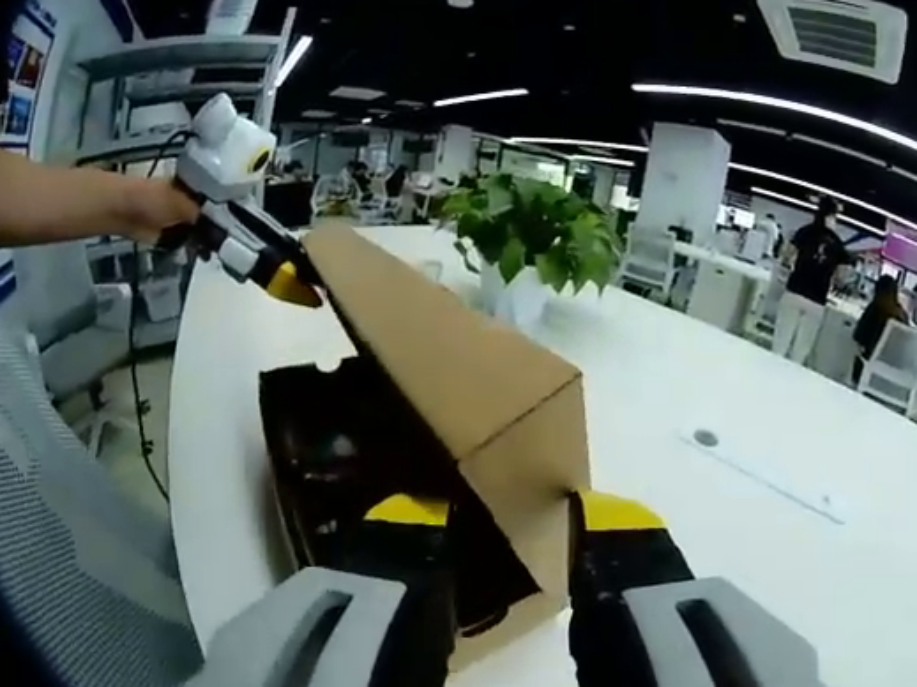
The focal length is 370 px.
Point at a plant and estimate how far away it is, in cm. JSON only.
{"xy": [522, 223], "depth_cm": 63.7}
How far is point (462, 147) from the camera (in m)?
5.611
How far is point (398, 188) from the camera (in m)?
5.293
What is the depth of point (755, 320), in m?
2.646
